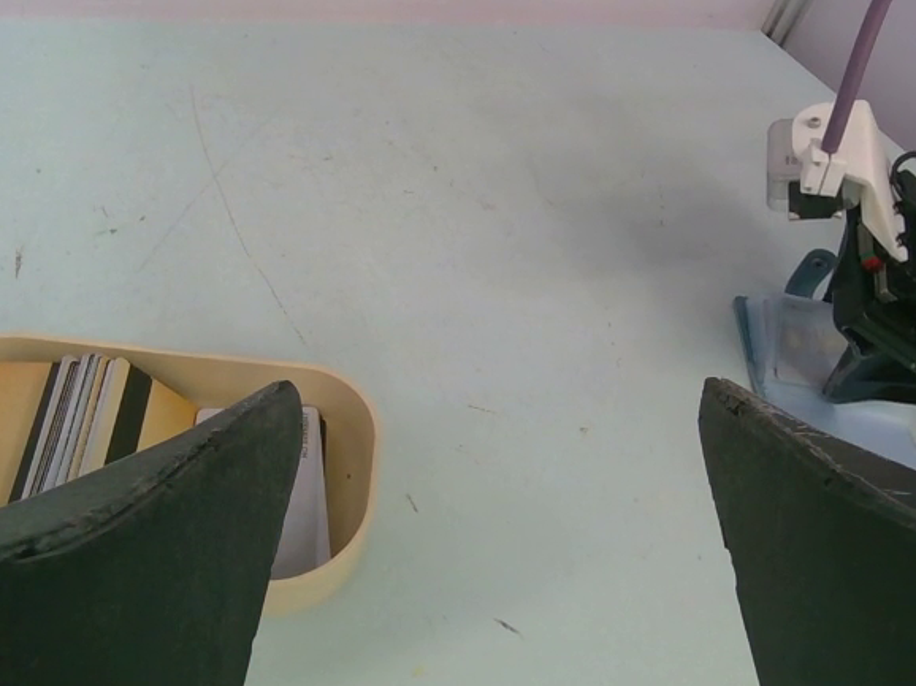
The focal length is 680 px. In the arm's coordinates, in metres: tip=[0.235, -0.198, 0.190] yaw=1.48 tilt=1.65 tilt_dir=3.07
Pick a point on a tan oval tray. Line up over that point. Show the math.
Tan oval tray: at (216, 381)
Where the gripper would land: (396, 665)
Error right in the image ≈ -0.097 m
Error up in the image ≈ 0.104 m
Image right, in the arm's axes = (cos(yaw), sin(yaw)) = (cos(1.48), sin(1.48)) = (0.091, 0.996)
Image up, in the arm's axes = (-sin(yaw), cos(yaw)) = (-0.996, 0.091)
Move = error right × image right + error up × image up = -0.097 × (0.091, 0.996) + 0.104 × (-0.996, 0.091) = (-0.112, -0.087) m
Target = tip + move = (0.235, -0.198) + (-0.112, -0.087) = (0.123, -0.285) m
Length of the move = √((-0.112)² + (-0.087)²) = 0.142 m
Lined up already (within 0.02 m)? 0.142 ≥ 0.02, so no
